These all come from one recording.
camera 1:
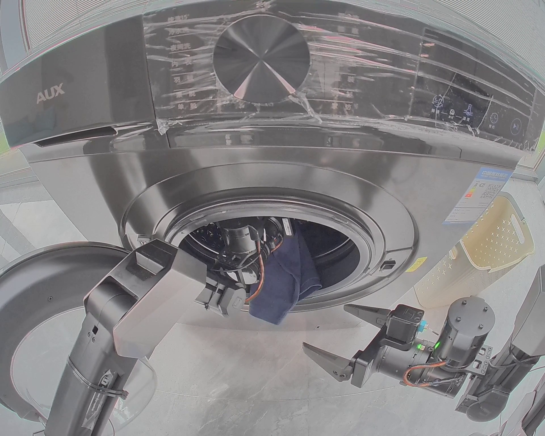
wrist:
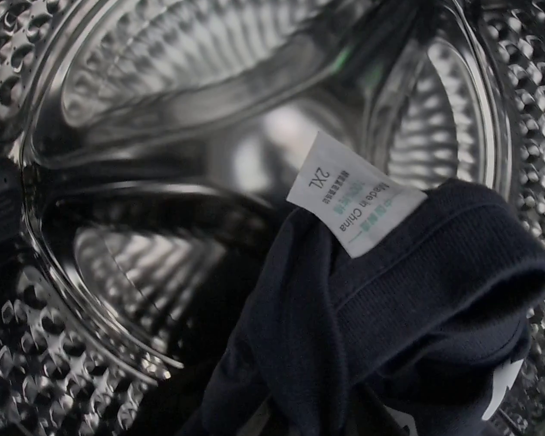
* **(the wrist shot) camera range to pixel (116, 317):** 0.193 m
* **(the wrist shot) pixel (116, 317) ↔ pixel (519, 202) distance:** 0.457 m
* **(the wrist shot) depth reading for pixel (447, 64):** 0.167 m
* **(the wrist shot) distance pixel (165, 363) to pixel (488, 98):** 0.471 m
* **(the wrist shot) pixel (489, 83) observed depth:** 0.163 m
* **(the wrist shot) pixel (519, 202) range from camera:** 0.160 m
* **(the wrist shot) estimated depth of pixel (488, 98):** 0.170 m
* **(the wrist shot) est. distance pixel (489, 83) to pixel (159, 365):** 0.486 m
